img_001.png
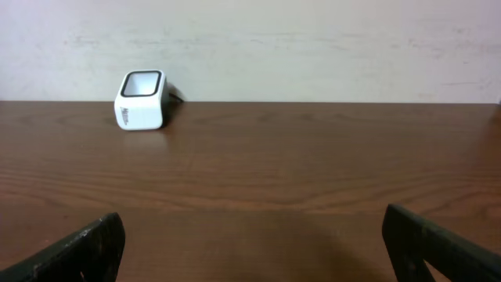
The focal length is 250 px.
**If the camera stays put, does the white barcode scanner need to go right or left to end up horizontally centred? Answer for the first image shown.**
right

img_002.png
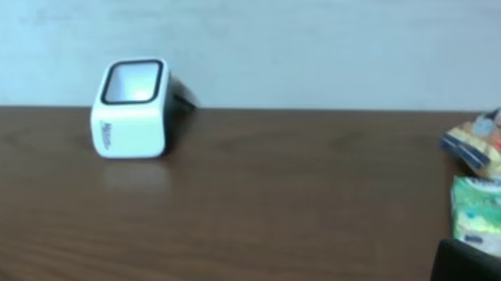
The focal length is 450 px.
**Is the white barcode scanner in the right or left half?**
left

